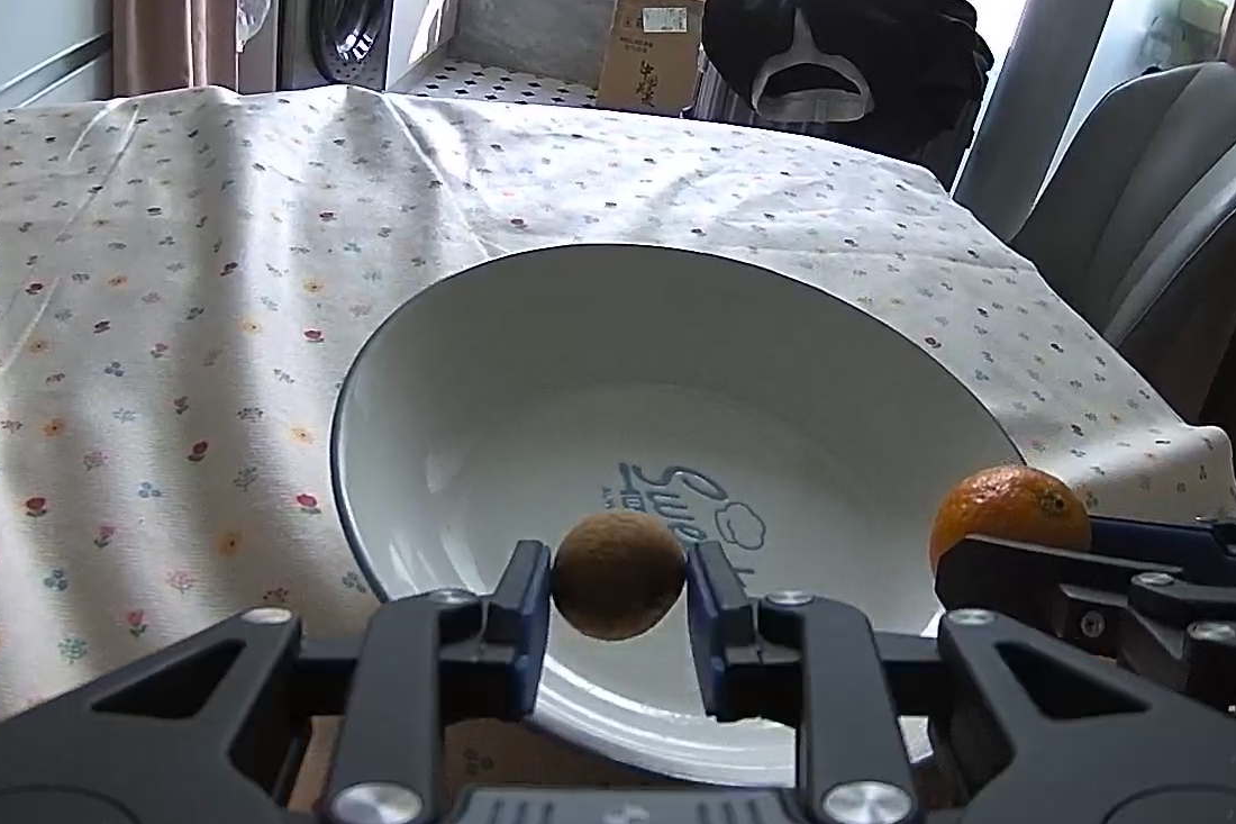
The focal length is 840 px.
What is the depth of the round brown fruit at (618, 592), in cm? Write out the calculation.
Physical size ≈ 2.2 cm
Opposite edges: (618, 512), (618, 640)
Size in the image = 640 - 512 = 128 px
Distance = focal length × physical size / size in the image = 840 × 2.2 / 128 = 14.4 cm
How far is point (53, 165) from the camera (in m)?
0.349
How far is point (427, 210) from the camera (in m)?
0.369
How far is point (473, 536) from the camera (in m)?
0.219
